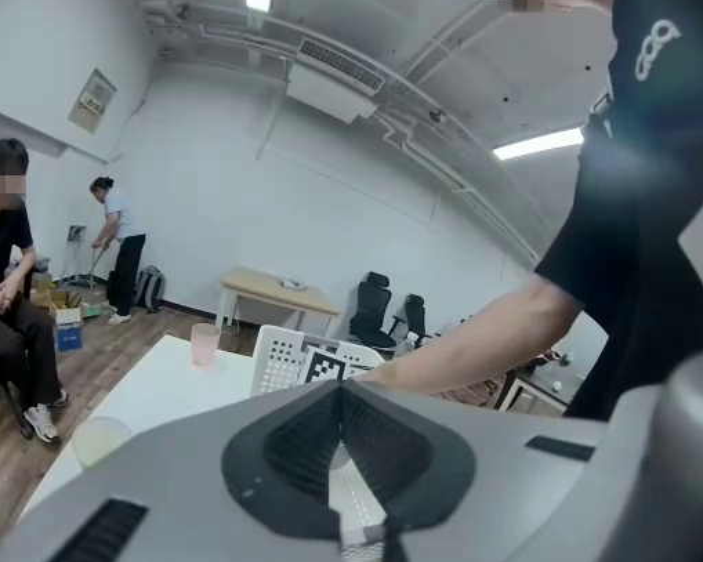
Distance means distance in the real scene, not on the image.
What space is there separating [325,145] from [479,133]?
2289 millimetres

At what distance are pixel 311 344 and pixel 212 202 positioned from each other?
2.408 m

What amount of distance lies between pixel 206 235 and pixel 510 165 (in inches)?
178.94

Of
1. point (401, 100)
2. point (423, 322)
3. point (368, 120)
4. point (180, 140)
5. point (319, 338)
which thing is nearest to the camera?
point (319, 338)

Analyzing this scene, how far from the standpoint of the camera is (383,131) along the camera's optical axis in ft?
8.497

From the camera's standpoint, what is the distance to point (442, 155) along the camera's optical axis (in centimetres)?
273.9

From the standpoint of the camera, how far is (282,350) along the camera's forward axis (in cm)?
38.7

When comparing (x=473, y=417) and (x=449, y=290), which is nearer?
(x=473, y=417)

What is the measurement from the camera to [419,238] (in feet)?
10.185

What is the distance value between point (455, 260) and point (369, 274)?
1712mm

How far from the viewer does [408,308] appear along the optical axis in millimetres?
3038

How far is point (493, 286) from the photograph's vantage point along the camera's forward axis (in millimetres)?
4068

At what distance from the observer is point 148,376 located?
0.327 meters

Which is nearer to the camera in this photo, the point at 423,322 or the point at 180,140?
the point at 180,140

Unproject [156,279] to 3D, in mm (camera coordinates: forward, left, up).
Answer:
(1741, 2117, 14)

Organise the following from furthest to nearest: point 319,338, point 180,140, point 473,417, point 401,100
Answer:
point 401,100 > point 180,140 > point 319,338 > point 473,417

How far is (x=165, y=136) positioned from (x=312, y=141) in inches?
71.38

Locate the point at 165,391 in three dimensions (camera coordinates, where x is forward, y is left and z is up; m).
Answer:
(0.320, 0.398, -0.243)

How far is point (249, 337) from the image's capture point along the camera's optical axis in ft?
7.217

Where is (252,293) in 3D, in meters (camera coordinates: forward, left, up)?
(1.456, 0.742, -0.094)

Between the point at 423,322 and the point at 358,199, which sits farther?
the point at 423,322

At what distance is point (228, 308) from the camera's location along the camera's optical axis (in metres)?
2.243

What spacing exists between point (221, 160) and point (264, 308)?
1.856 metres
